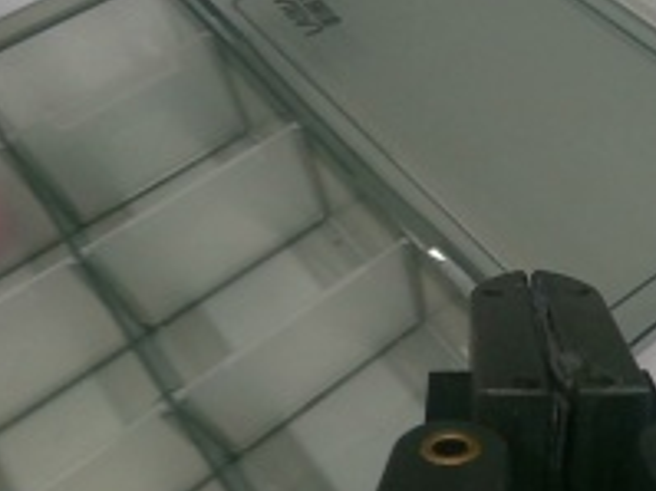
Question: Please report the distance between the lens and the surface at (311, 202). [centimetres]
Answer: Maybe 21.9 centimetres.

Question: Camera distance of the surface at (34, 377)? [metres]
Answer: Looks like 0.203 metres.

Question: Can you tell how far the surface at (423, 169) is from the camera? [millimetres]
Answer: I'd estimate 233 millimetres.

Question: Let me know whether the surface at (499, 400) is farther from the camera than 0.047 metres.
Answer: Yes.

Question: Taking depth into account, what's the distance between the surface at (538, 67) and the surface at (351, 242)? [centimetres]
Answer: Best guess: 9.5 centimetres.

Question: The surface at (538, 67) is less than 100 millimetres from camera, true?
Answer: No.

